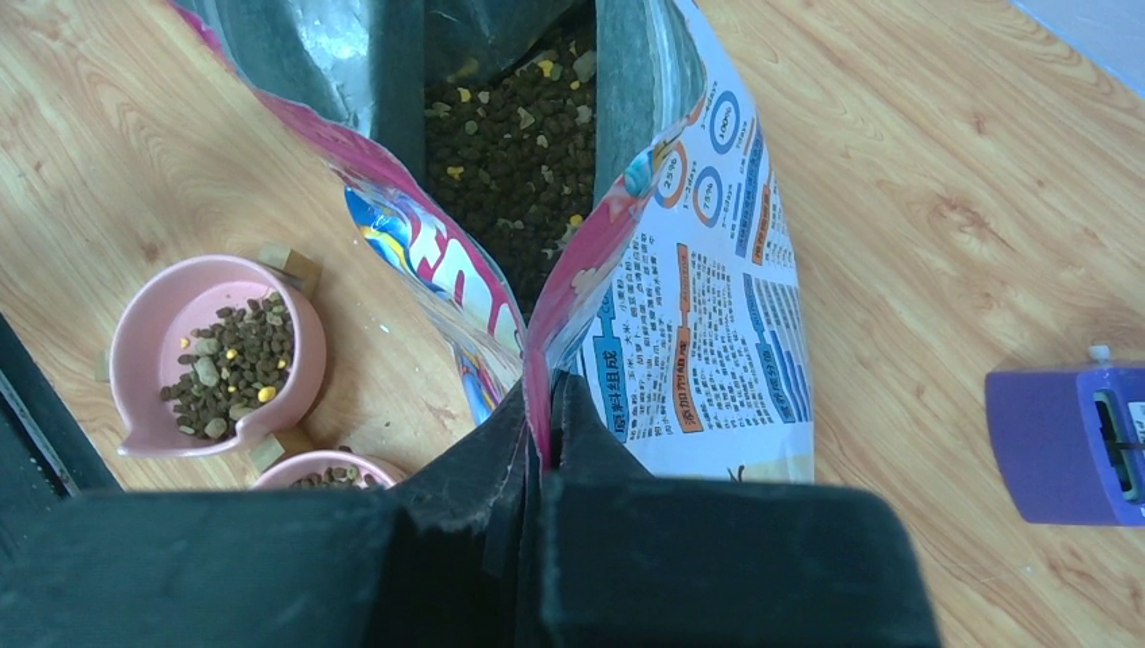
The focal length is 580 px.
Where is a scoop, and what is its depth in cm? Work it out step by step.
Position in the image: (208, 282)
Endpoints: (108, 368), (324, 340)
Size in the image = √((324 − 108)² + (368 − 340)²) = 218 px
Actual size ≈ 13.4 cm
Distance from the camera = focal length × actual size ÷ size in the image = 580 × 13.4 ÷ 218 = 35.7 cm
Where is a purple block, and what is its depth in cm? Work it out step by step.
Position in the image: (1043, 419)
Endpoints: (1065, 367), (1065, 523)
Size in the image = 523 − 367 = 156 px
Actual size ≈ 8.9 cm
Distance from the camera = focal length × actual size ÷ size in the image = 580 × 8.9 ÷ 156 = 33.1 cm
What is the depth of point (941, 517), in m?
0.36
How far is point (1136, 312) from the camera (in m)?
0.37
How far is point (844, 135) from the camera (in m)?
0.41
